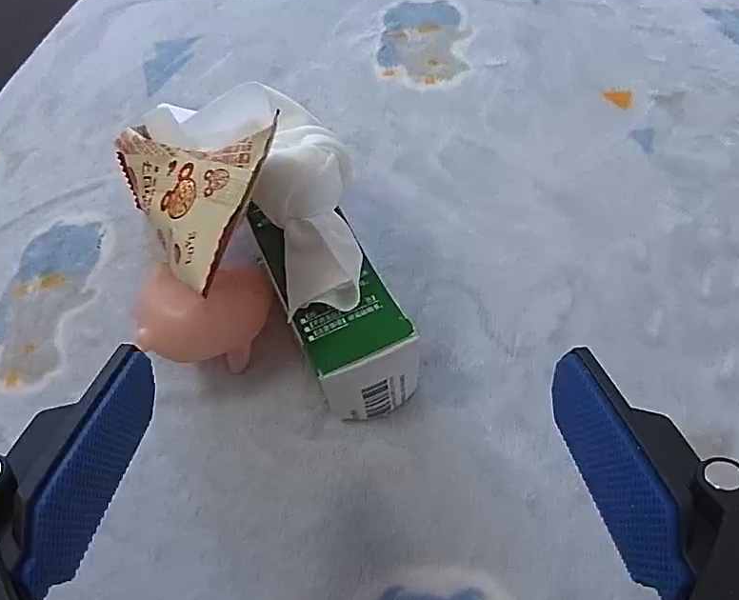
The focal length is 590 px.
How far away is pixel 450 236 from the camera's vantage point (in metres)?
0.219

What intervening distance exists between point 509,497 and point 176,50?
0.291 m

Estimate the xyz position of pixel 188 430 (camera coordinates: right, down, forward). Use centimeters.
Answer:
(-6.0, 4.5, 18.6)

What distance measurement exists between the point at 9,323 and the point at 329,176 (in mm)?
156

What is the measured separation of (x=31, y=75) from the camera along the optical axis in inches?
12.31

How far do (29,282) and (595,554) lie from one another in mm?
238

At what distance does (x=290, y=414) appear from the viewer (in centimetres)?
18.7

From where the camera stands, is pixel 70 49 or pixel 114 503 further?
pixel 70 49

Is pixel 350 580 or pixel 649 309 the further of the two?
pixel 649 309

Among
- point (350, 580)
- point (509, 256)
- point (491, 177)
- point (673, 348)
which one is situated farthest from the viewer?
point (491, 177)

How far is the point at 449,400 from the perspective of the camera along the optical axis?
185 mm

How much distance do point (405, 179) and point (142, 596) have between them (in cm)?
18.5

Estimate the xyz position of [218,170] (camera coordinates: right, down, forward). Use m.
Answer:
(-0.039, -0.033, 0.145)

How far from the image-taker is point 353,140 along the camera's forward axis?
9.89 inches

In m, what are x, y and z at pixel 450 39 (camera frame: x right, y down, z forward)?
(0.044, -0.136, 0.285)

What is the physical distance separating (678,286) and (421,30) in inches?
7.60

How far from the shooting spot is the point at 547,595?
14.9 cm

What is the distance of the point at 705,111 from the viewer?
24.1 cm

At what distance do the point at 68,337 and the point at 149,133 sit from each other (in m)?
0.090

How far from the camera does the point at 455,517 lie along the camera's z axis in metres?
0.165

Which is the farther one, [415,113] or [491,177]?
[415,113]

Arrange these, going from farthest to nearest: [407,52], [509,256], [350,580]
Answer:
1. [407,52]
2. [509,256]
3. [350,580]

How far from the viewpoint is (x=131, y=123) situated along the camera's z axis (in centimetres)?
27.3
